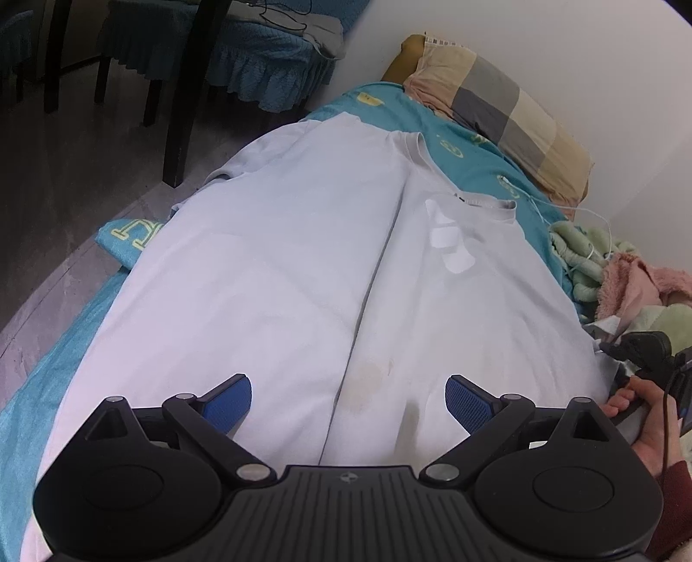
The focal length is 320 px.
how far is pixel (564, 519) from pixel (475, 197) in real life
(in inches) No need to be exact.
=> 19 inches or so.
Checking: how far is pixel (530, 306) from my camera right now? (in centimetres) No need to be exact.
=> Close to 33 centimetres.
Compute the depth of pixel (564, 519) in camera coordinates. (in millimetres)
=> Maybe 38 millimetres.
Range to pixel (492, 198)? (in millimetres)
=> Estimated at 461 millimetres.
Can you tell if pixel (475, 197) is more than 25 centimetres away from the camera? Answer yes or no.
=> yes
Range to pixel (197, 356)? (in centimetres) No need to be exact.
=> Depth: 16 centimetres.
